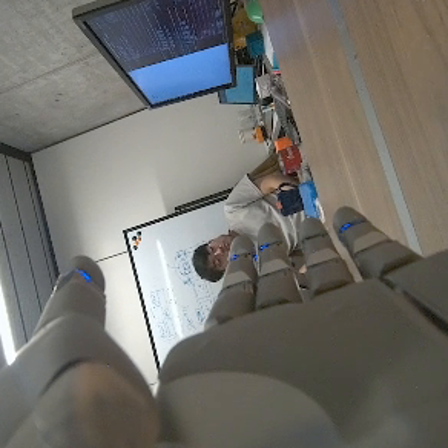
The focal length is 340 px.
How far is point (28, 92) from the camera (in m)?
1.86
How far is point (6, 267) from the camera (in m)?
2.04
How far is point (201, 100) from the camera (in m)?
2.44
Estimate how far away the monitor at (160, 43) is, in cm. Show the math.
Physical size ≈ 36.2 cm
Endpoints: (107, 60), (229, 23)
Size in pixels = √((229 − 107)² + (60 − 23)²) = 127 px
Distance = focal length × physical size ÷ size in pixels = 340 × 36.2 ÷ 127 = 96.9 cm
